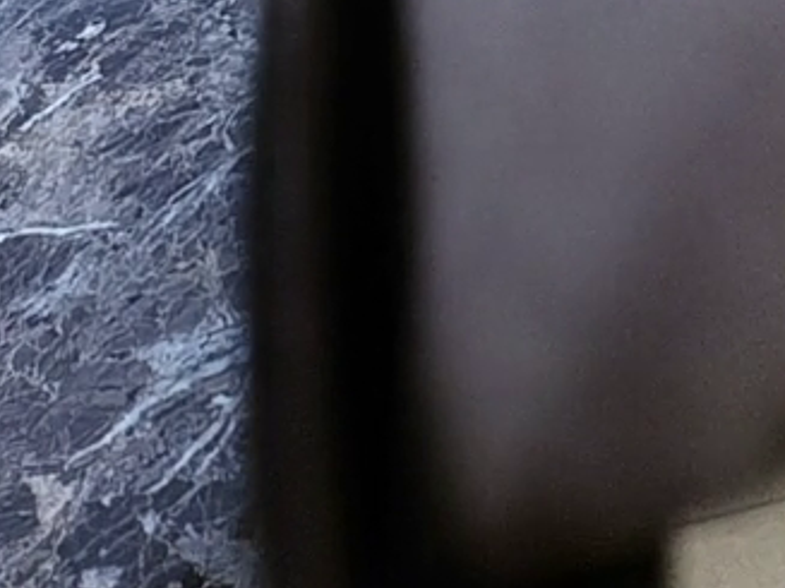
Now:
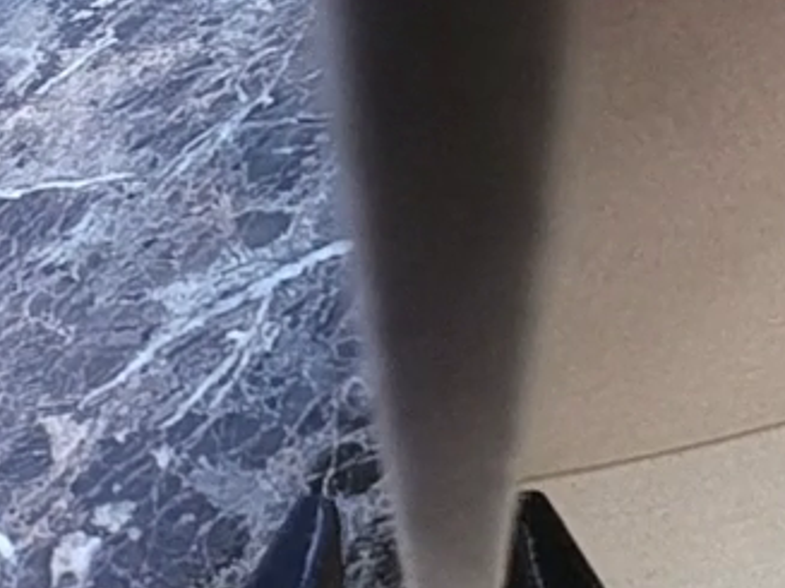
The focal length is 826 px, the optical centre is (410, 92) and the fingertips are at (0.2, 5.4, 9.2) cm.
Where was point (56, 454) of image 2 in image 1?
[41, 515]
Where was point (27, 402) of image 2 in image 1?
[12, 459]
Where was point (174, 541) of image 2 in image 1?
out of view
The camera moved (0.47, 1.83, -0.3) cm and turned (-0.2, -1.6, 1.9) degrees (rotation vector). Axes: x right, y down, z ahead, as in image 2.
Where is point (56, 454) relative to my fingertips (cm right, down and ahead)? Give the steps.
Match in image 1: (41, 515)
Lens distortion: too large to triangulate
Depth ≈ 18.4 cm
Right of the camera ≈ -9.1 cm
Down from the camera ≈ 9.3 cm
From the fingertips = (right, down, depth) − fingertips = (-9.1, 9.3, 18.4) − (0.2, 5.4, 9.2) = (-9.3, 3.9, 9.2) cm
Between the fingers? no
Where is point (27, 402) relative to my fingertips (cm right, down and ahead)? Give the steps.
Match in image 1: (12, 459)
Lens distortion: too large to triangulate
Depth ≈ 19.7 cm
Right of the camera ≈ -10.4 cm
Down from the camera ≈ 8.4 cm
From the fingertips = (right, down, depth) − fingertips = (-10.4, 8.4, 19.7) − (0.2, 5.4, 9.2) = (-10.6, 3.0, 10.5) cm
Between the fingers? no
